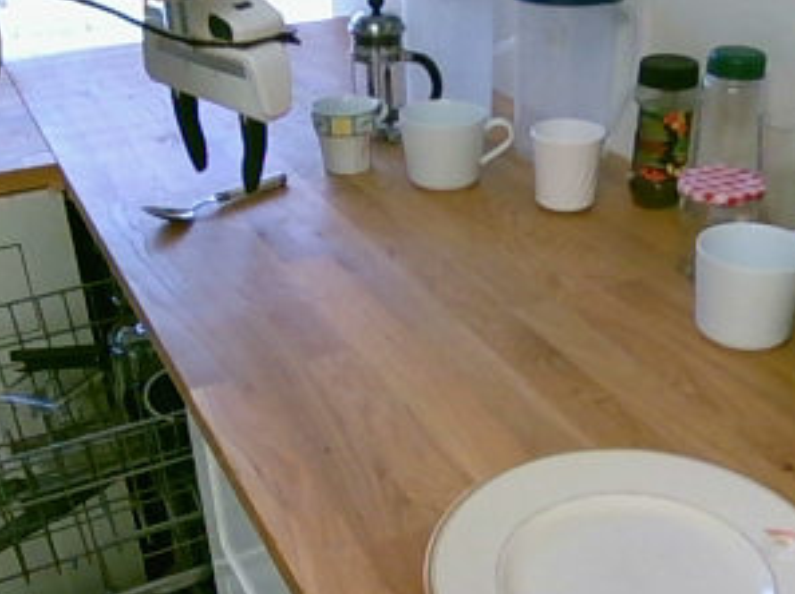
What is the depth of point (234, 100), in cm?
106.3
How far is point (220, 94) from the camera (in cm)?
107.3
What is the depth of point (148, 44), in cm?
111.2
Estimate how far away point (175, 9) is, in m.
1.013
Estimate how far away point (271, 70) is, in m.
1.024
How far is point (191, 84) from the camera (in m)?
1.097
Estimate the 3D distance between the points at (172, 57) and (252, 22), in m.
0.142
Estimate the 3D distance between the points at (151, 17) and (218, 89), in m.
0.113
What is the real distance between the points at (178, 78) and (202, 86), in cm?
4.1
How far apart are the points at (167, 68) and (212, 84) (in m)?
0.076
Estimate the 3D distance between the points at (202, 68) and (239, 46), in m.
0.093
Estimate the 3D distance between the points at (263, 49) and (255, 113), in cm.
6.5
